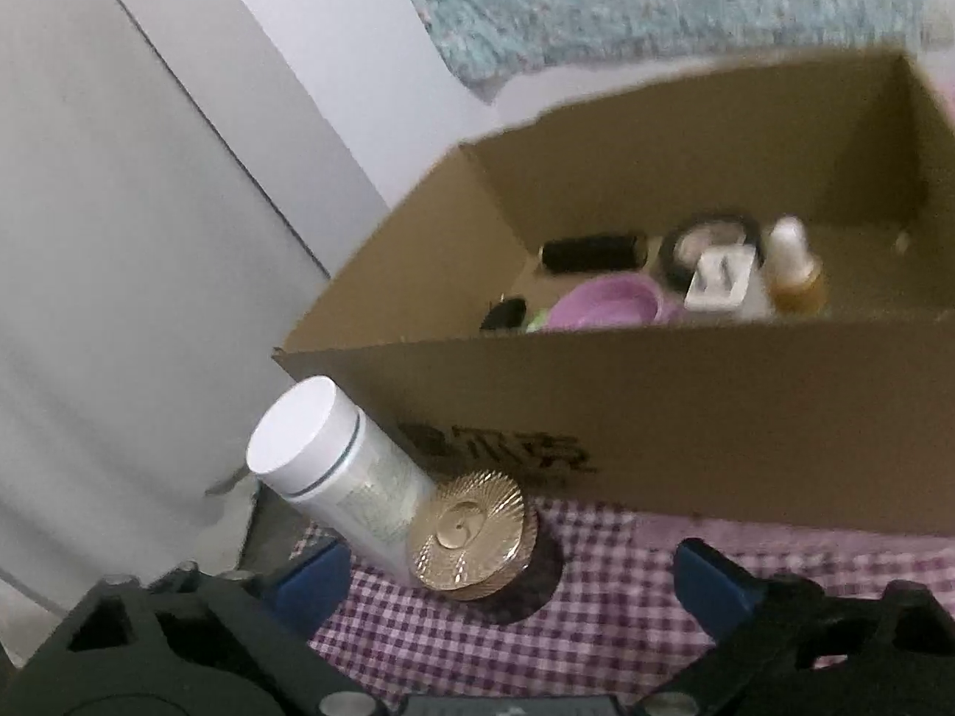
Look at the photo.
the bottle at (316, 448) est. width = 47 millimetres.
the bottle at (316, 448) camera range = 205 millimetres.
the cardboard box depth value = 129 millimetres.
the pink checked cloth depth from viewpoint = 209 millimetres.
